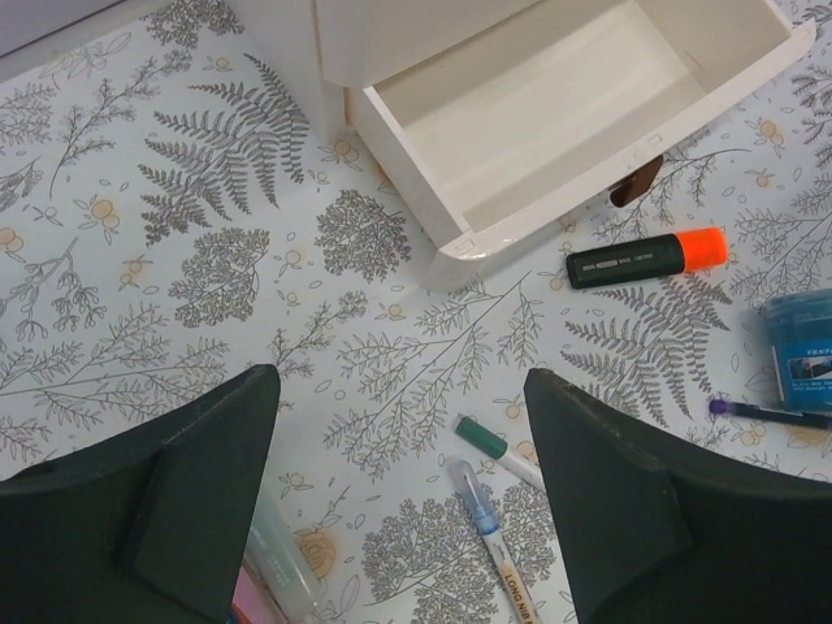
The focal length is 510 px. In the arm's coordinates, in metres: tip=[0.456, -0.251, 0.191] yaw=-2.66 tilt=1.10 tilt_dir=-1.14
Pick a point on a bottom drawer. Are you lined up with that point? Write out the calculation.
Bottom drawer: at (512, 126)
Going straight down, the gripper lands at: (373, 405)
Gap right in the image ≈ 0.087 m
Gap up in the image ≈ 0.185 m
Image right, in the arm's axes = (cos(yaw), sin(yaw)) = (cos(-2.66), sin(-2.66)) = (-0.886, -0.463)
Image up, in the arm's axes = (-sin(yaw), cos(yaw)) = (0.463, -0.886)
Move = gap right × image right + gap up × image up = 0.087 × (-0.886, -0.463) + 0.185 × (0.463, -0.886) = (0.009, -0.204) m
Goal = tip + move = (0.456, -0.251) + (0.009, -0.204) = (0.465, -0.455) m
Distance to move = √(0.009² + (-0.204)²) = 0.204 m
Lined up (within 0.02 m)? 0.204 ≥ 0.02, so no
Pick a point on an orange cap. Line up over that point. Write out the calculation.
Orange cap: at (703, 246)
Going straight down, the gripper lands at: (373, 405)
Gap right in the image ≈ 0.213 m
Gap up in the image ≈ 0.104 m
Image right, in the arm's axes = (cos(yaw), sin(yaw)) = (cos(-2.66), sin(-2.66)) = (-0.886, -0.463)
Image up, in the arm's axes = (-sin(yaw), cos(yaw)) = (0.463, -0.886)
Move = gap right × image right + gap up × image up = 0.213 × (-0.886, -0.463) + 0.104 × (0.463, -0.886) = (-0.141, -0.191) m
Goal = tip + move = (0.456, -0.251) + (-0.141, -0.191) = (0.315, -0.442) m
Distance to move = √((-0.141)² + (-0.191)²) = 0.237 m
Lined up to begin with (within 0.02 m)? 0.237 ≥ 0.02, so no
